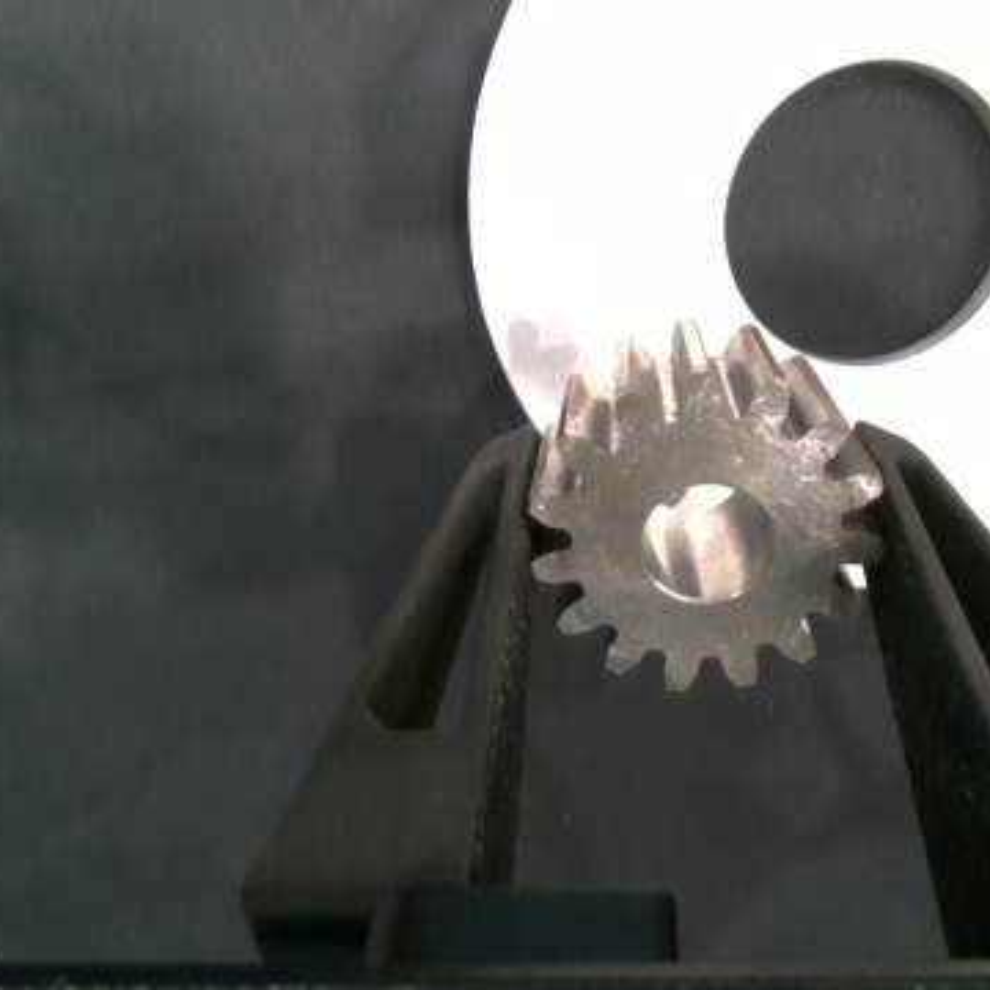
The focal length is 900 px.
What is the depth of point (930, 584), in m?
0.090
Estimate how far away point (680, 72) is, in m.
0.142
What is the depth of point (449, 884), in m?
0.065
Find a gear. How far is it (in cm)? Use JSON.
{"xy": [710, 482], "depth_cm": 10.1}
